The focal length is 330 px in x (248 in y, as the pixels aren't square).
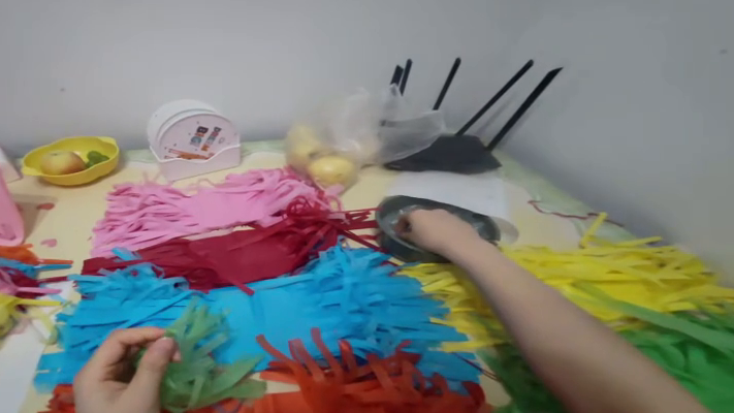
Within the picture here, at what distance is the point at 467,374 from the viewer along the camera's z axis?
416 millimetres

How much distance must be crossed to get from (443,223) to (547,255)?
0.18 metres

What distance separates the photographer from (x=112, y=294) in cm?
33.3

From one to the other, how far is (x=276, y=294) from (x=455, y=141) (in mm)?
616

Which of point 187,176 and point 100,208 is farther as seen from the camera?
point 187,176

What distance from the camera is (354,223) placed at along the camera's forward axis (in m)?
0.58

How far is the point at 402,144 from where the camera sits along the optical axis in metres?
0.69

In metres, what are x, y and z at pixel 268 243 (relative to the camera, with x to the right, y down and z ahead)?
(-0.143, 0.074, 0.486)

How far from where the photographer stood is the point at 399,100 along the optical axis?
0.63 m

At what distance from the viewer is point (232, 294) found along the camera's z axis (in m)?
0.39

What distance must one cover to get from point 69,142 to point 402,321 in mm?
755

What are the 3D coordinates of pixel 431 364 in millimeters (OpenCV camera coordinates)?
(65, 231, 403)

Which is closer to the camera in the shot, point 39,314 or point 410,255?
point 39,314

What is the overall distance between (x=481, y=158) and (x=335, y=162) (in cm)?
35.3

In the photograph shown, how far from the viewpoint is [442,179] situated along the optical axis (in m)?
0.72

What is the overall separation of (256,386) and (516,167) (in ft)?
2.57

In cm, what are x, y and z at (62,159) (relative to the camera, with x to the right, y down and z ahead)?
(-55.4, -12.8, 47.3)

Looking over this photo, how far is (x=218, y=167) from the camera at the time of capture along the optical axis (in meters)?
0.62

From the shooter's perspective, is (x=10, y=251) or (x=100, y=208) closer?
(x=10, y=251)

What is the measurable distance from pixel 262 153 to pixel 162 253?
0.38 m

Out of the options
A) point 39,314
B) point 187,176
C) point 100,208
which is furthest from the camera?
point 187,176

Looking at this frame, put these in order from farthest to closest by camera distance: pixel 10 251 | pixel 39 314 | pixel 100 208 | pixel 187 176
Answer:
pixel 187 176 → pixel 100 208 → pixel 10 251 → pixel 39 314

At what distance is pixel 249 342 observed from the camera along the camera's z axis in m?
0.35
